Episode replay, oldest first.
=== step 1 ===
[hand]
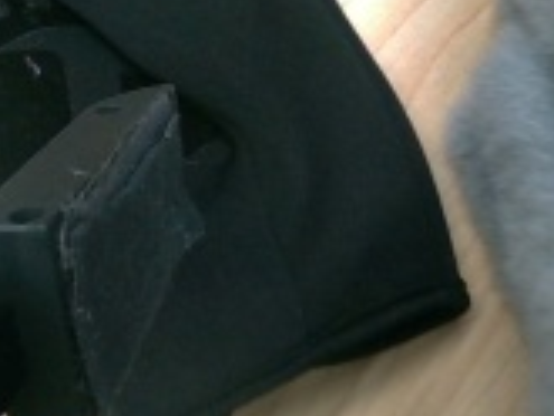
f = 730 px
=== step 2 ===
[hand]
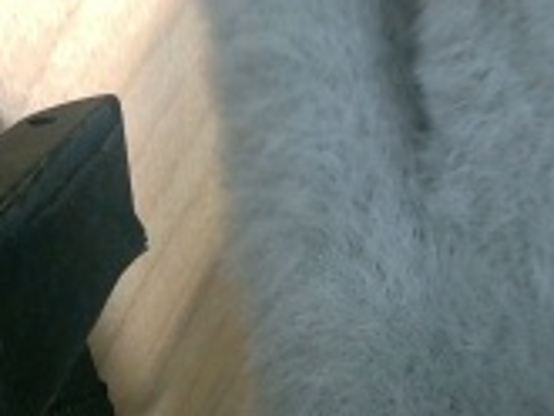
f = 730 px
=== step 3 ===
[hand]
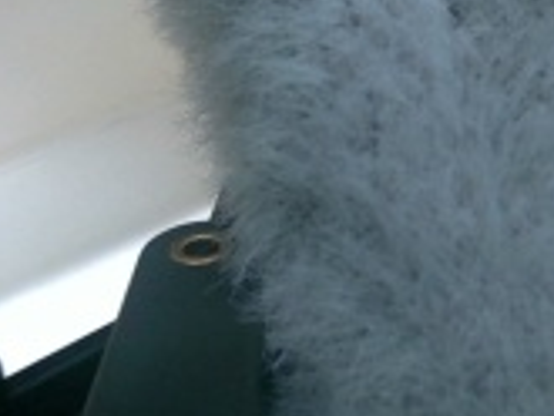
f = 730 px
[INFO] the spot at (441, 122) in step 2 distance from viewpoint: 9.0 cm
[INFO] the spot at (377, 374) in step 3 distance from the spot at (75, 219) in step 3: 26.6 cm
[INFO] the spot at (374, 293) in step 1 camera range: 15.0 cm
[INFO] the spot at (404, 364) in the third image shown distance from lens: 6.5 cm
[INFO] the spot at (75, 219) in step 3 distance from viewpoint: 31.6 cm
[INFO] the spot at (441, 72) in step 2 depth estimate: 9.0 cm
